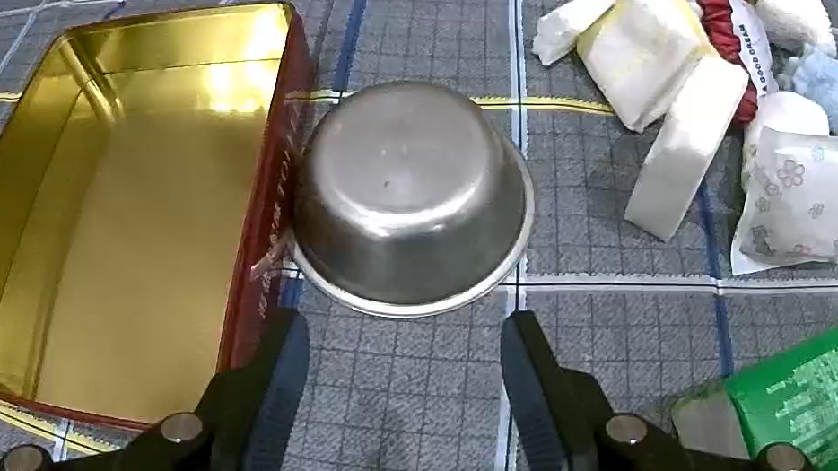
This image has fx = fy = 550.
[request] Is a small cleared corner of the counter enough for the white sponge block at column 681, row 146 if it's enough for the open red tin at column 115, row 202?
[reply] yes
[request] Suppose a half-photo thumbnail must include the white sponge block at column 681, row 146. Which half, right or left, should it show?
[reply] right
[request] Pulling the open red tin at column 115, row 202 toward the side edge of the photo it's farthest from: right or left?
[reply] right
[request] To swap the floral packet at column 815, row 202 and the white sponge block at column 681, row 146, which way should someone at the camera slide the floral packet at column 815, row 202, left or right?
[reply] left
